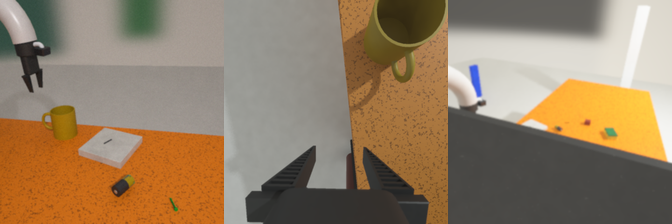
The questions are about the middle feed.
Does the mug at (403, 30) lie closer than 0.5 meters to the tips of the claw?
yes
